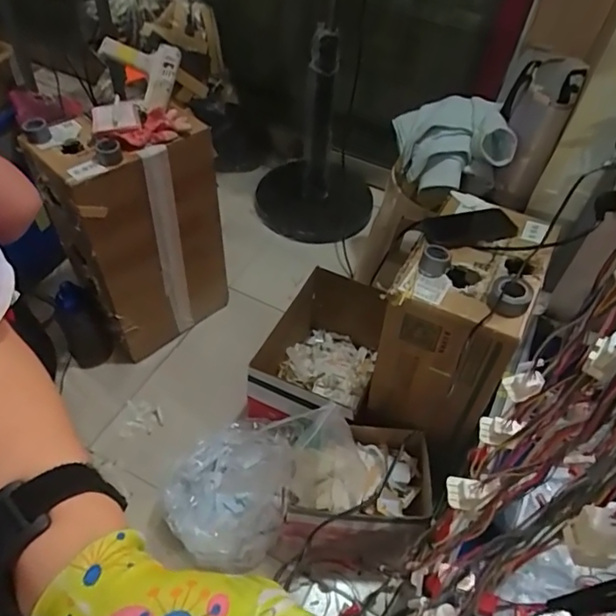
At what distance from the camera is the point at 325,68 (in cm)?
161.2

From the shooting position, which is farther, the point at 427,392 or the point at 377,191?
the point at 377,191

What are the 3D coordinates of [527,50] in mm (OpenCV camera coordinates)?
(729, -857, 1732)

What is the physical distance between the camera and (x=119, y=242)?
1110mm

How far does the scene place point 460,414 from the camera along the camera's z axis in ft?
3.130

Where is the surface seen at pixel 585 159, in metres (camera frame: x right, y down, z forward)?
(0.540, -0.290, 1.013)

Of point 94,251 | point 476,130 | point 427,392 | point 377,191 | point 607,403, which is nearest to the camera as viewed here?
point 607,403

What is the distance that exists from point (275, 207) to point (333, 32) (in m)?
0.574

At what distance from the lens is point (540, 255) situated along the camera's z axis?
0.925m

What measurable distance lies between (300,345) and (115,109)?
71.3 centimetres

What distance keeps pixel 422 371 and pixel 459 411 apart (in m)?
0.099

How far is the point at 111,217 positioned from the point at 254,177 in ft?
3.538

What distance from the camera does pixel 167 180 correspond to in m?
1.130

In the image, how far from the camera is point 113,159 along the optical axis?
1.025 meters

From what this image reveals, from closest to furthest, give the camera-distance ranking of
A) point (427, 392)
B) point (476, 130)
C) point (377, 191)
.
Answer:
point (427, 392)
point (476, 130)
point (377, 191)

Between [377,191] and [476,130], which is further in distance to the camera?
[377,191]

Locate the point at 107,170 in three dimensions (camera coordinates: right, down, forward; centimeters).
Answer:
(-38.7, -26.5, 101.0)

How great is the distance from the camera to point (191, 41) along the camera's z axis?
5.653 feet

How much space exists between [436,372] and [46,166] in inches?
32.75

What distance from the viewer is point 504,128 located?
1142 millimetres

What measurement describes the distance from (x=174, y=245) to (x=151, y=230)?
8.5 cm

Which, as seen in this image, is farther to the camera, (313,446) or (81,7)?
(81,7)

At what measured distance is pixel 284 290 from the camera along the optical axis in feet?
5.400
